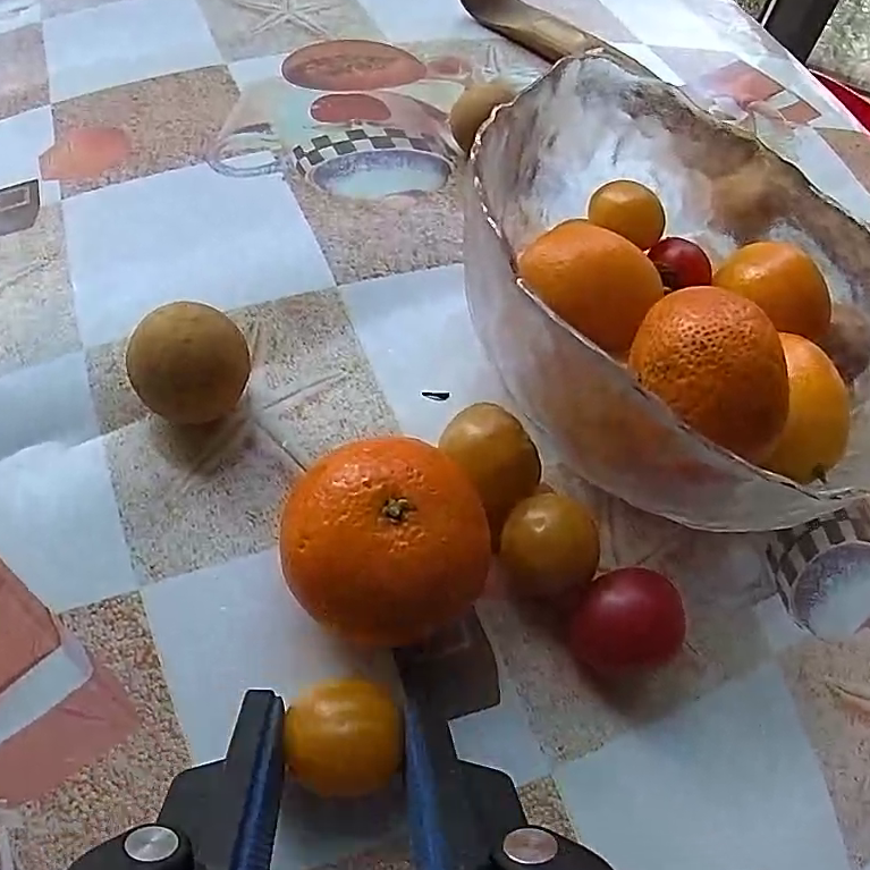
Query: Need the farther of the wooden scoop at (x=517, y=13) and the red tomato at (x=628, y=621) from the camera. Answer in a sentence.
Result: Between the wooden scoop at (x=517, y=13) and the red tomato at (x=628, y=621), the more distant from the lens is the wooden scoop.
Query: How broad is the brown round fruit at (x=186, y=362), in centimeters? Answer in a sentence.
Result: Edge to edge, the brown round fruit at (x=186, y=362) spans 2.6 centimeters.
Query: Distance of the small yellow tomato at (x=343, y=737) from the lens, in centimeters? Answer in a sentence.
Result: The small yellow tomato at (x=343, y=737) appears at a camera distance of 11.2 centimeters.
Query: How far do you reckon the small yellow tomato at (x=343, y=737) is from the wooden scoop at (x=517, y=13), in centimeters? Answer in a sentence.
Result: Taking depth into account, the small yellow tomato at (x=343, y=737) and the wooden scoop at (x=517, y=13) are 30.0 centimeters apart.
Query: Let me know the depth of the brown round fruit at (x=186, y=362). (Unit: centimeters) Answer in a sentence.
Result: Looking through the camera, the brown round fruit at (x=186, y=362) is about 13.8 centimeters away.
